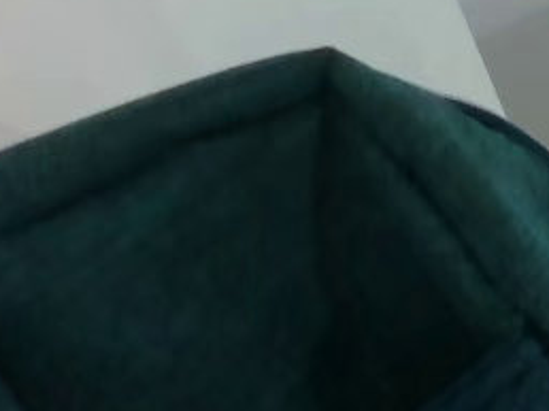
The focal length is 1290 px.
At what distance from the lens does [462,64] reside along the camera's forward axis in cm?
81.3

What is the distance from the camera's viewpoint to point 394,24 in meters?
0.734

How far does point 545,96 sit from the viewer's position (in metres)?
1.540

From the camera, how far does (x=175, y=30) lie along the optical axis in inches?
19.72

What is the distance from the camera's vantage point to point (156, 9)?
0.494 meters

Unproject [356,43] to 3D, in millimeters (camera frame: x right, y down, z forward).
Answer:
(42, -84, 666)

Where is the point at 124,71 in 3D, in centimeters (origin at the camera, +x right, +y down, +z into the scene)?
(-5.2, -4.7, 45.6)

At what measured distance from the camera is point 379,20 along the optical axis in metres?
0.710

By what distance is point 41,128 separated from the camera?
1.318 feet

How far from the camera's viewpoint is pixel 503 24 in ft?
4.998

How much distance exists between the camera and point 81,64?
43.5 centimetres

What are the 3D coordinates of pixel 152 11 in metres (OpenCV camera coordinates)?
(-0.046, -0.073, 0.492)
